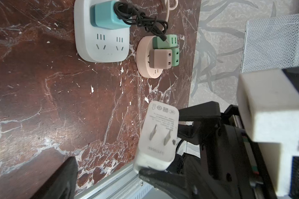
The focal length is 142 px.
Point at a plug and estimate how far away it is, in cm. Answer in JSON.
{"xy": [158, 135], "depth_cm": 12.6}
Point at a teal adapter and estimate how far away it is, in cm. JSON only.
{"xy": [108, 15], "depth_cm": 17.7}
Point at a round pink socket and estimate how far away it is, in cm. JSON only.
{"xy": [143, 59], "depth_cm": 32.9}
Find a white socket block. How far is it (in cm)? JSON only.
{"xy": [110, 46], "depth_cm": 23.8}
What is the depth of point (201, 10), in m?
0.75
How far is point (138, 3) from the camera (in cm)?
32.8
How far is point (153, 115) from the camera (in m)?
0.14
